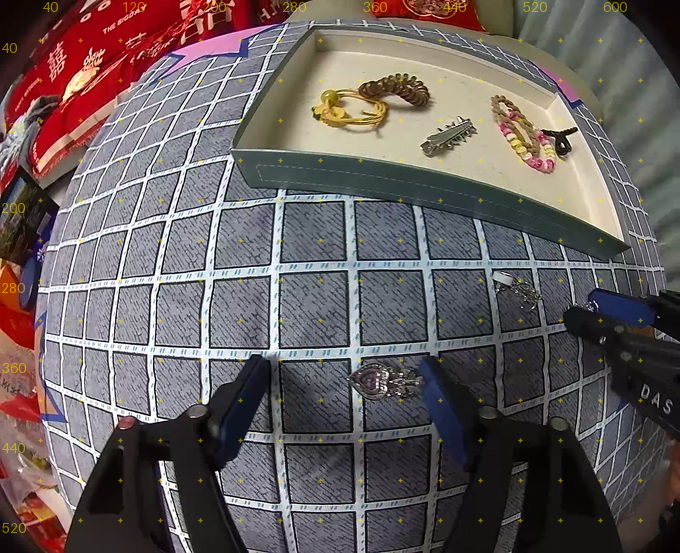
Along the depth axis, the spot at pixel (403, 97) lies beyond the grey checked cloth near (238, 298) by 0.020 meters.
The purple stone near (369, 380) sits 0.102 meters from the camera.
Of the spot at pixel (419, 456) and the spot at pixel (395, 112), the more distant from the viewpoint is the spot at pixel (395, 112).
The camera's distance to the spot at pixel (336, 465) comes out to 0.093 meters.
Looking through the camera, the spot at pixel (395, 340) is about 0.107 meters away.
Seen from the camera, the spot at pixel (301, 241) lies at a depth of 0.118 meters.
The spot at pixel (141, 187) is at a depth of 0.129 meters.
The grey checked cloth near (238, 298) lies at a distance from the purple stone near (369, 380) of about 0.067 meters.
